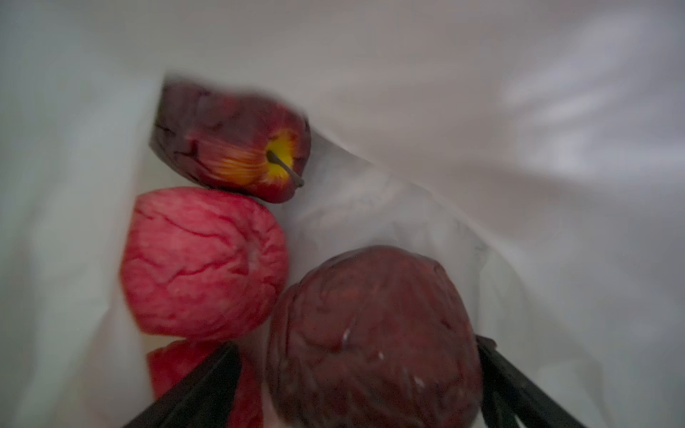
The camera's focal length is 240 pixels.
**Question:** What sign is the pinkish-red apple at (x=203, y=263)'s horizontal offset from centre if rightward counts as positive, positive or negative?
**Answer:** negative

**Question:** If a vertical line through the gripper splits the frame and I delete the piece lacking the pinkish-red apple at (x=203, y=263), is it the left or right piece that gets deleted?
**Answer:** right

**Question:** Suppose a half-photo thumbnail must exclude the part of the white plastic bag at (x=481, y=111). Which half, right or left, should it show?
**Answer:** left

